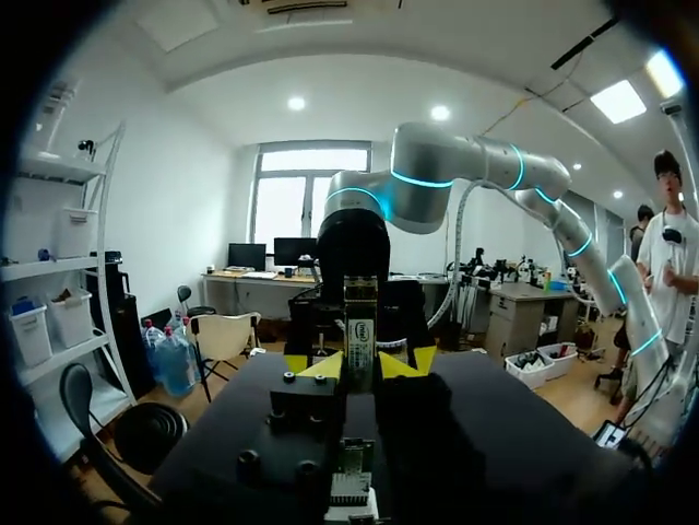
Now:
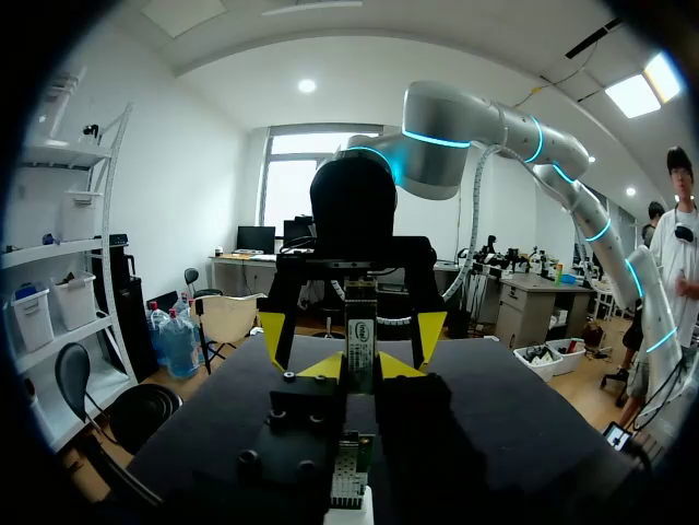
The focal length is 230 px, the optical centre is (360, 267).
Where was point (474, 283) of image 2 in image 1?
[464, 295]
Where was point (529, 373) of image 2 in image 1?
[517, 383]
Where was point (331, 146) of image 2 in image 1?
[320, 162]
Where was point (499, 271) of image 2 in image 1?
[488, 283]
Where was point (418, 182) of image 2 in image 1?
[406, 219]
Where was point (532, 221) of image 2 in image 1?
[519, 231]
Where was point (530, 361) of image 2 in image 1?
[522, 368]
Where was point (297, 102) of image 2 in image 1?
[287, 119]
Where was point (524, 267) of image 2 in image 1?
[513, 276]
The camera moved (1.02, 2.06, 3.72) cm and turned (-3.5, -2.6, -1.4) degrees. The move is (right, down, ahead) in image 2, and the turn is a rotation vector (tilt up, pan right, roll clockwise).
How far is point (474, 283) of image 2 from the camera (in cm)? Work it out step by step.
Same point in image 1: (464, 295)
Lens distortion: too large to triangulate
Depth by eye ≈ 241.9 cm
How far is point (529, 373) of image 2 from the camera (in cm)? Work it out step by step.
Same point in image 1: (517, 383)
Lens distortion: too large to triangulate
Depth by eye ≈ 37.5 cm
